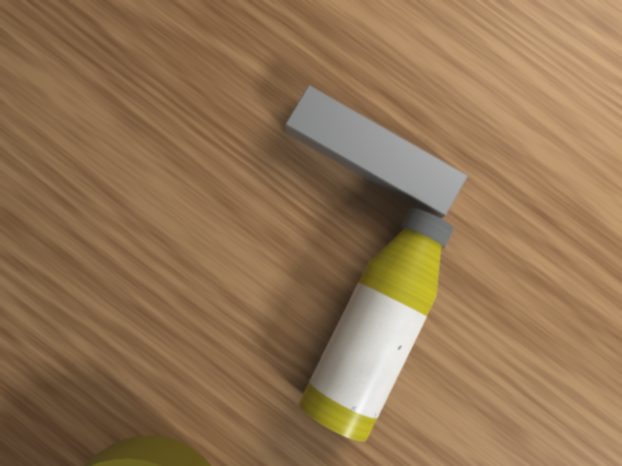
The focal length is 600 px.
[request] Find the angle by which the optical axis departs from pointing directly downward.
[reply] 4°
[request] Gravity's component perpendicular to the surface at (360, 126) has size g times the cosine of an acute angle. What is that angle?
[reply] 0°
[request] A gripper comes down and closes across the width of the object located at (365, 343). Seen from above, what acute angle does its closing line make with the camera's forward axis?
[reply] 63°
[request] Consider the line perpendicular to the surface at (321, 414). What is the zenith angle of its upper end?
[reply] 27°
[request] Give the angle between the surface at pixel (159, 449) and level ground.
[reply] 90°
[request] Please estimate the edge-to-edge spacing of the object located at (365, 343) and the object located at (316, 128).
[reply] 0.5 centimeters
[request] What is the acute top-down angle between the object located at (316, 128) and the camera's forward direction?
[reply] 60°
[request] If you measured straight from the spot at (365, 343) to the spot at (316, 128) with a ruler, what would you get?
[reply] 13.4 centimeters
